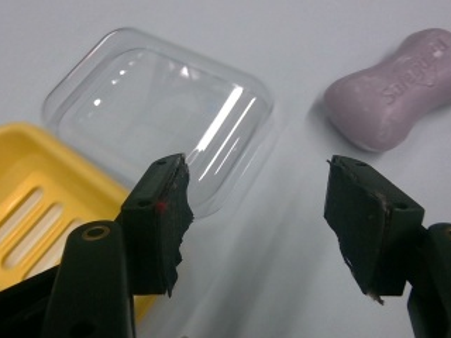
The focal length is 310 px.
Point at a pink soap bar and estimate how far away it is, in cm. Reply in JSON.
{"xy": [405, 86], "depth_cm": 16.0}
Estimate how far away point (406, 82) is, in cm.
16.1
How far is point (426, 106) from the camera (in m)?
0.16
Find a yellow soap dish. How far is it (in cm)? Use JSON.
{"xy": [9, 204], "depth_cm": 17.3}
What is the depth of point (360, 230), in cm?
8.1
